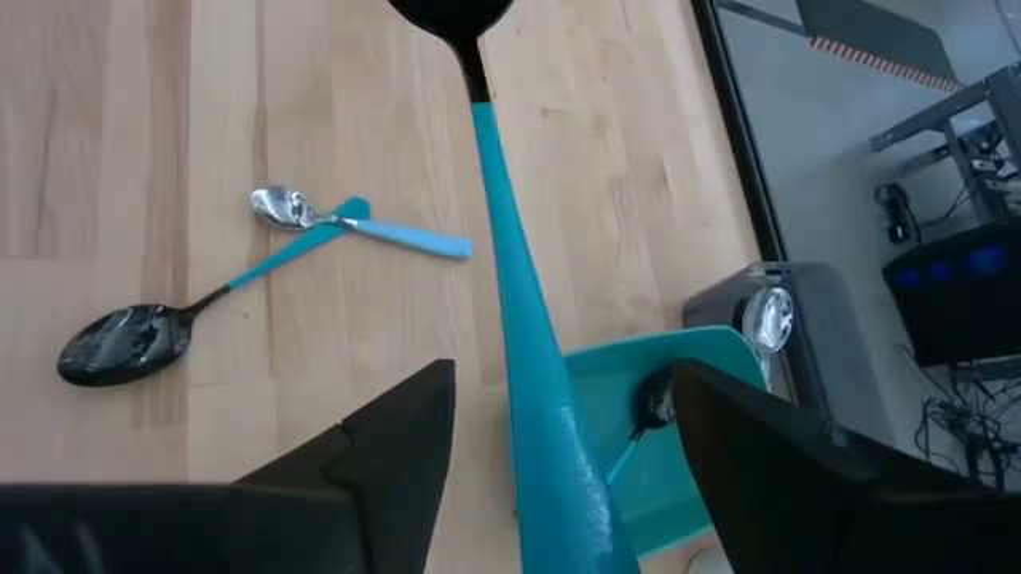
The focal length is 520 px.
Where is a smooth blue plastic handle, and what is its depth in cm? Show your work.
Pixel: (444, 246)
Opposite edges: (354, 227), (470, 250)
Apparent size = √((470 - 354)² + (250 - 227)²) = 118 px
Physical size ≈ 8.7 cm
Depth = focal length × physical size / apparent size = 520 × 8.7 / 118 = 38.3 cm
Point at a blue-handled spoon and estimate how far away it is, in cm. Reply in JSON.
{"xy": [136, 340], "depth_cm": 28.0}
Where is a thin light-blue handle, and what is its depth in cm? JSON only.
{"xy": [353, 209], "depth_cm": 37.5}
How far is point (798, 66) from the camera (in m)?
2.45
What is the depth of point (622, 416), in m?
0.42
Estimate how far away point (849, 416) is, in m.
0.48
